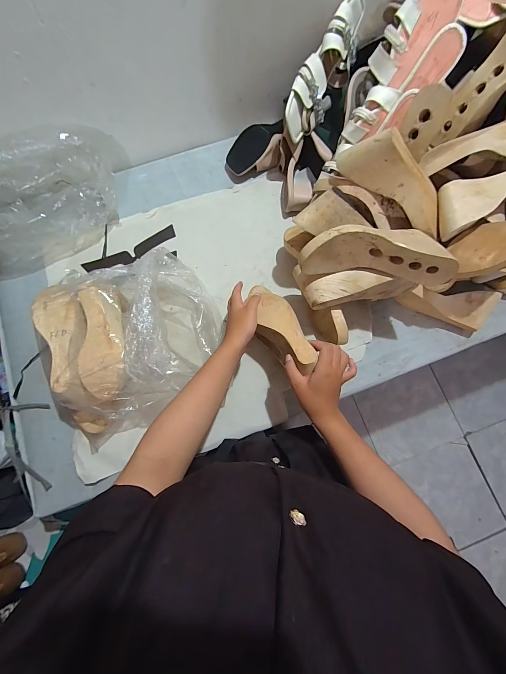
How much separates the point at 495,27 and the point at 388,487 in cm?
74.2

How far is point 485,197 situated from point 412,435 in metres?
1.134

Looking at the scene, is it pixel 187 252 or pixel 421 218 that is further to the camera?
pixel 187 252

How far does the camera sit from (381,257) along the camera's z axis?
457 millimetres

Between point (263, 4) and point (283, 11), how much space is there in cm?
4.3

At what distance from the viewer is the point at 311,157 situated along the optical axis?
0.666m

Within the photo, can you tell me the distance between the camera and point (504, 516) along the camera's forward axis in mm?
1210

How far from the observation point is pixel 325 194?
1.588 ft

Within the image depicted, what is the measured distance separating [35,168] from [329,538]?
0.743 metres

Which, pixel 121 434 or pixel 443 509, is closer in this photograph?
pixel 121 434

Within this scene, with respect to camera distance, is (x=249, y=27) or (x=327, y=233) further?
(x=249, y=27)

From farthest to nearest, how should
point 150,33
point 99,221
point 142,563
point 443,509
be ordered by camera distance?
point 443,509
point 99,221
point 150,33
point 142,563

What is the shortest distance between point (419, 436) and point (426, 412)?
11.1 centimetres

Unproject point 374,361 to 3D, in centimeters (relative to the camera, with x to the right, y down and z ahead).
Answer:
(25.2, 5.1, 58.8)

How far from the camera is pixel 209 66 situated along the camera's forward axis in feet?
1.770

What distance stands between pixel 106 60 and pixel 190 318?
47.3 cm

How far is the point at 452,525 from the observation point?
4.001 feet

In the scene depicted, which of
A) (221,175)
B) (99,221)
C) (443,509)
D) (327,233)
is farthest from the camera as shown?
(443,509)

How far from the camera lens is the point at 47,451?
53.8cm

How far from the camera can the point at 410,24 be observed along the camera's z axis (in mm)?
436

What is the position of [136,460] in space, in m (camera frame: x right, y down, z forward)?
(-0.140, 0.148, 0.340)

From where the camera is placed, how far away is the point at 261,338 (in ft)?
1.837

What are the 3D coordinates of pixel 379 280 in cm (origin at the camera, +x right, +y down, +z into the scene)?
(21.5, -9.6, 48.0)
